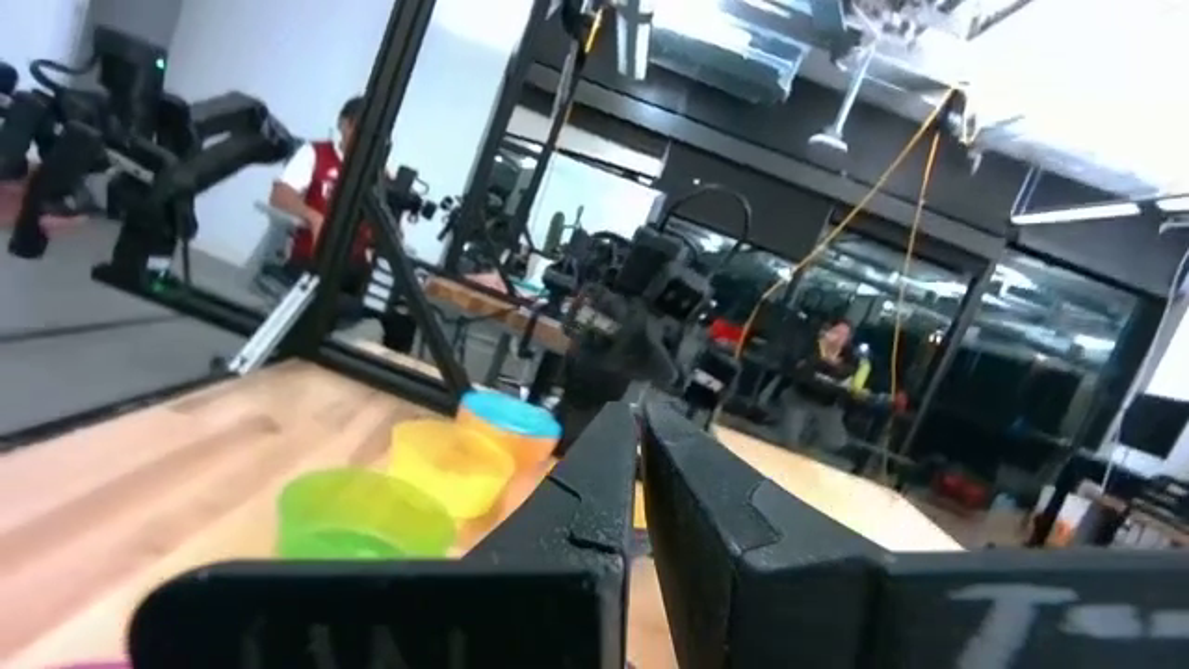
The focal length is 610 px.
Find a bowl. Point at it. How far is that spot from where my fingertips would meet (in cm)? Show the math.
Where the fingertips would meet: pixel (649, 437), depth ≈ 10.9 cm
Bowl: pixel (357, 517), depth ≈ 45.1 cm
Ahead = object depth - fingertip depth = 45.1 - 10.9 = 34.2 cm
Right of the fingertips ≈ -18.5 cm
Down from the fingertips ≈ 11.9 cm
Total distance = √(ahead² + right² + down²) = √(34.2² + (-18.5)² + 11.9²) = 40.7 cm
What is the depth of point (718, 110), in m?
4.403
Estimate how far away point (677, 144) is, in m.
4.484
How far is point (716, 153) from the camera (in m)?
4.454
